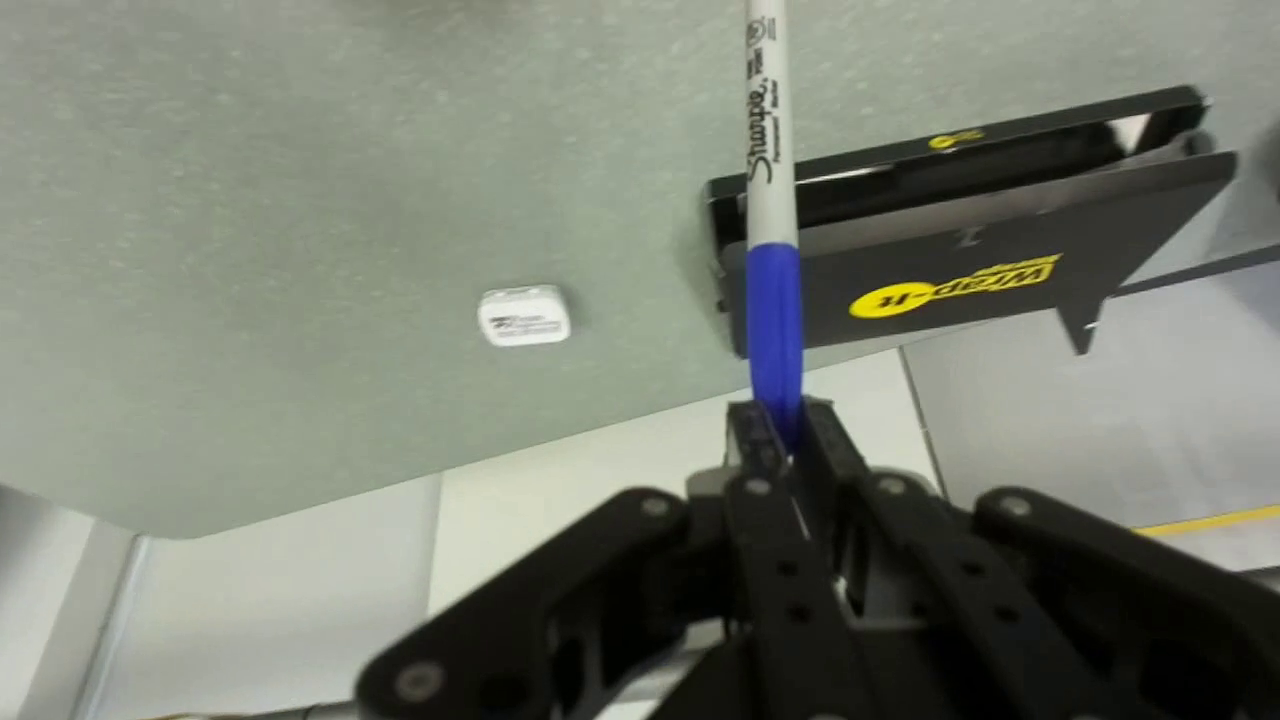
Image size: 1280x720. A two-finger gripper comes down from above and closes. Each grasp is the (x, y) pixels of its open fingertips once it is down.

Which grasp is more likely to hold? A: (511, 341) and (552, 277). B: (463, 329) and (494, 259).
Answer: A

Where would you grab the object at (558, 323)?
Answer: [[463, 317], [589, 301]]

